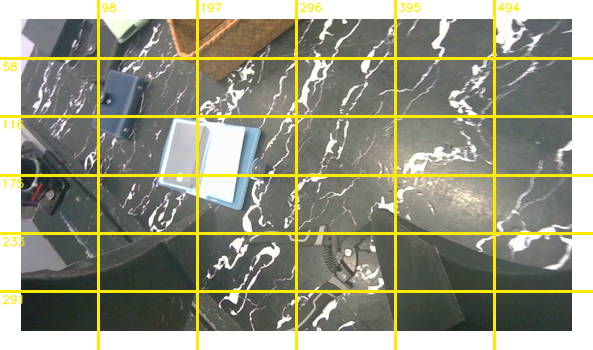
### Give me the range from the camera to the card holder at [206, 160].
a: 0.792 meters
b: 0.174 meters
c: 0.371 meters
c

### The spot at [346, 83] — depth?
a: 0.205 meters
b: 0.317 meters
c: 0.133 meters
b

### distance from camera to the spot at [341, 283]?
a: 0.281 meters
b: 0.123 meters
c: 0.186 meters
a

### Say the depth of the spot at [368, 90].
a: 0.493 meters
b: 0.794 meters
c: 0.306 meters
c

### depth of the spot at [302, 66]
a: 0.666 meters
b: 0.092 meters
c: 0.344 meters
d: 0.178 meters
c

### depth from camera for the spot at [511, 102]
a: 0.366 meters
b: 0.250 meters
b

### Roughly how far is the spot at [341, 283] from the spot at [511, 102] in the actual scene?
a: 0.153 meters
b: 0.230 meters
b

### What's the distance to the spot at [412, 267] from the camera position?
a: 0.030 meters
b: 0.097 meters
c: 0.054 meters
b

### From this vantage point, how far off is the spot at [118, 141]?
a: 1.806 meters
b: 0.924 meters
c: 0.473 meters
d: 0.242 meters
c

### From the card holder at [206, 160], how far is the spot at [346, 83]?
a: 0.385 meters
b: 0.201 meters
b

